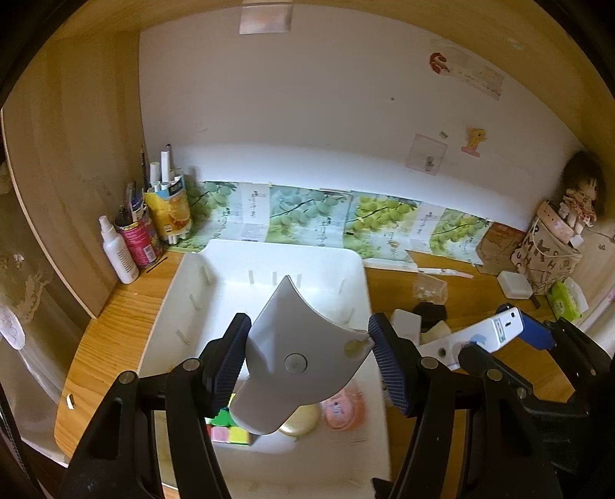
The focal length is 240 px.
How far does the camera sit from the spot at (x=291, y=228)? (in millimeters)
489 mm
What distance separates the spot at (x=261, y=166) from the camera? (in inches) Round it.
16 in
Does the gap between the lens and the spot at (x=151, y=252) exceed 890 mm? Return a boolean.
false
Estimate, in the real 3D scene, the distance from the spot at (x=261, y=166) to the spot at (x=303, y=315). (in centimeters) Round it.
37 cm
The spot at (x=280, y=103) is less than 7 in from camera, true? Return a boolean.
false
